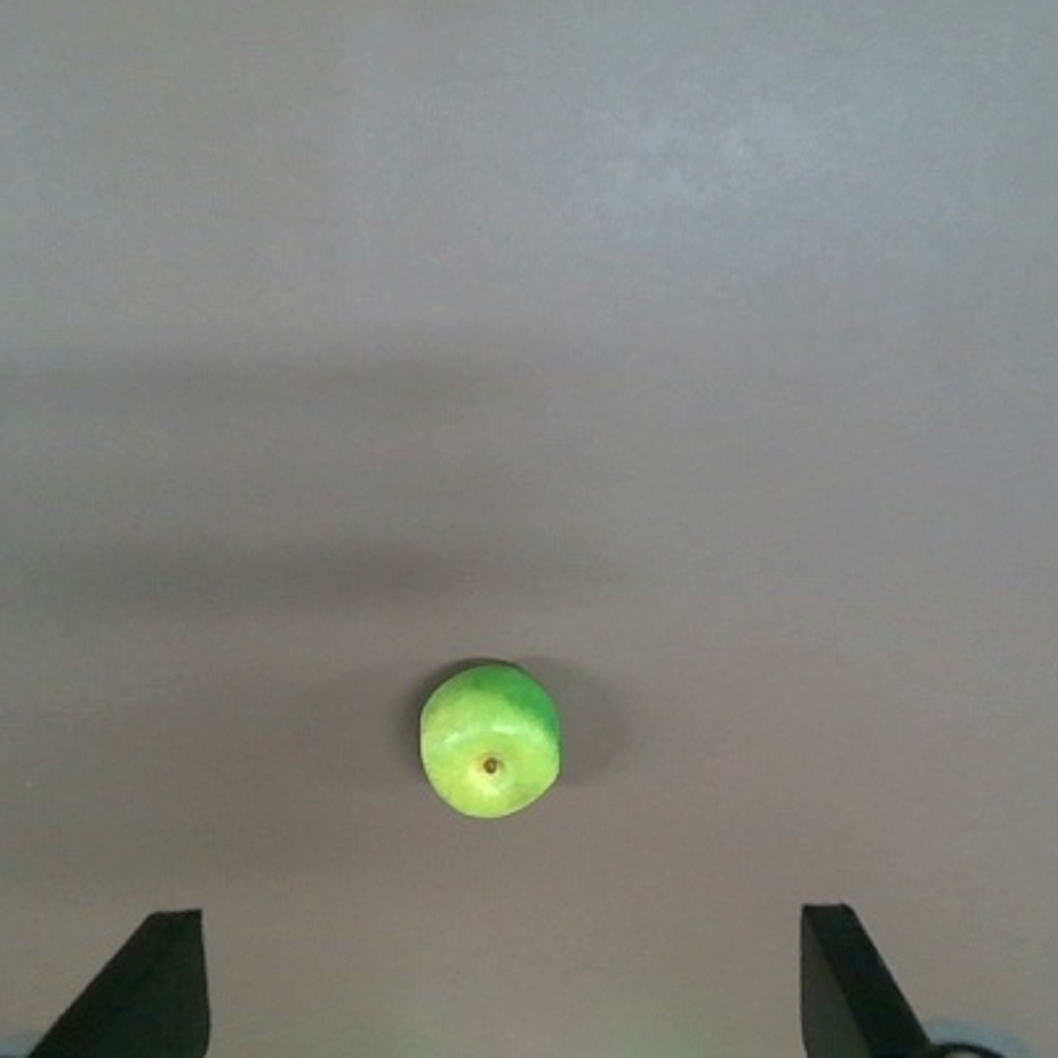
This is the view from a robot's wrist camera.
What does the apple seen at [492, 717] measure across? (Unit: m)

0.073 m

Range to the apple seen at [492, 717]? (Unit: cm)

53.7 cm

